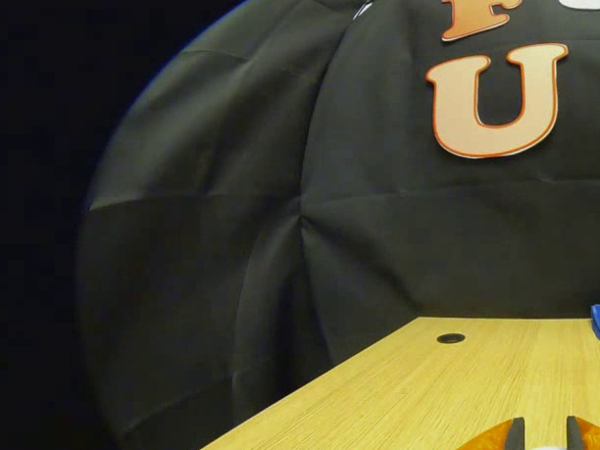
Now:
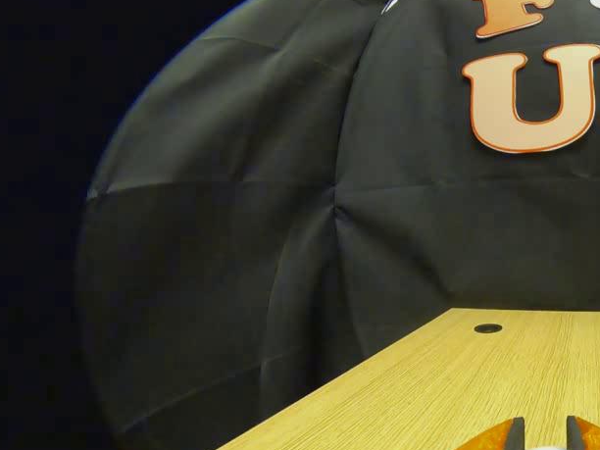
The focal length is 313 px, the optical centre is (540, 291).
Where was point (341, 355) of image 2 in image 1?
[308, 365]
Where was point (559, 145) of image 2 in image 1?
[521, 149]
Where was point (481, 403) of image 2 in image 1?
[432, 417]
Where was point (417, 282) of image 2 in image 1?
[382, 292]
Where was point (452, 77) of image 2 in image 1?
[416, 82]
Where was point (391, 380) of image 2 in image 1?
[349, 393]
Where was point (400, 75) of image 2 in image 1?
[366, 82]
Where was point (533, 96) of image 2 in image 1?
[495, 99]
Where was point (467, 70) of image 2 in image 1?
[430, 74]
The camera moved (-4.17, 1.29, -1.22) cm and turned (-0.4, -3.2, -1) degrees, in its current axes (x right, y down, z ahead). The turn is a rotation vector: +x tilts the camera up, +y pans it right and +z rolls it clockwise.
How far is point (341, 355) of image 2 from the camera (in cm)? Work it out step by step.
In image 1: (308, 365)
Lens distortion: too large to triangulate
Depth: about 63.6 cm
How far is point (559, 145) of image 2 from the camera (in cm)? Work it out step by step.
In image 1: (521, 149)
Lens distortion: too large to triangulate
Depth: about 59.5 cm
